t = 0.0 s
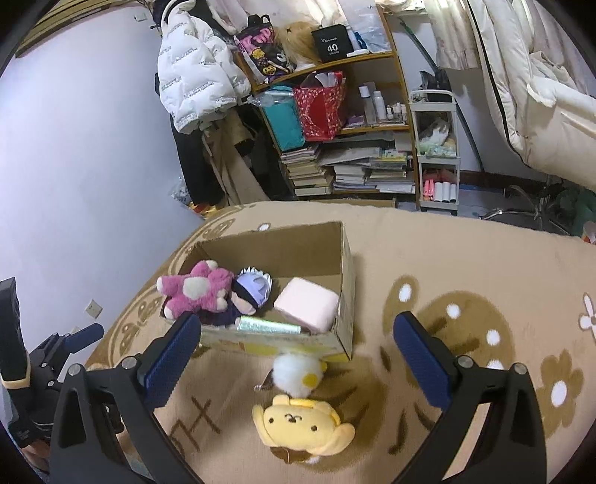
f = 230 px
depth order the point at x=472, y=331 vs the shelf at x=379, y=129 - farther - the shelf at x=379, y=129
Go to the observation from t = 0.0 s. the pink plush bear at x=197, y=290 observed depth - 29.2 cm
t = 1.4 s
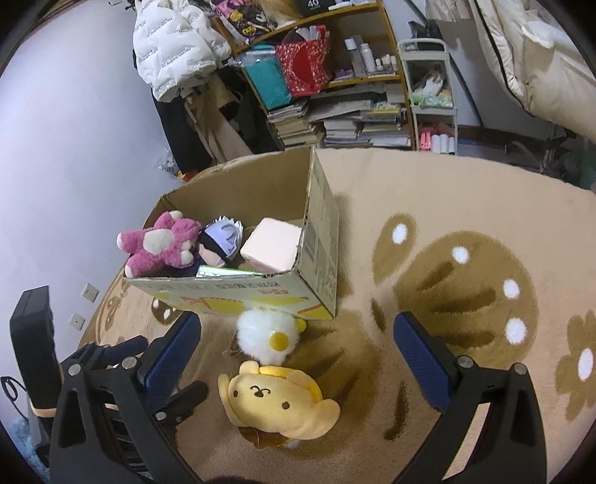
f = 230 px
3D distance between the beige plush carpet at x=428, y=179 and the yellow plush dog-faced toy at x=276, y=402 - 33.4 cm
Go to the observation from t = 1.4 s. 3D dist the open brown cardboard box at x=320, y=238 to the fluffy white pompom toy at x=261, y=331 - 9.6 cm
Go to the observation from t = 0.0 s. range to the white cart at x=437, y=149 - 74.7 cm
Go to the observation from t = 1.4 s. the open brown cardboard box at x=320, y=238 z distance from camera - 19.4 cm
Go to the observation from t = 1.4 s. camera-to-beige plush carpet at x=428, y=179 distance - 28.6 cm
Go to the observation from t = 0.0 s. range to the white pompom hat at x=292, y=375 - 22.4 cm
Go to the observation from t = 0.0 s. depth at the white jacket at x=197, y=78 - 67.8 cm
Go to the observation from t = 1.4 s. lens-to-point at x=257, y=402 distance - 15.8 cm
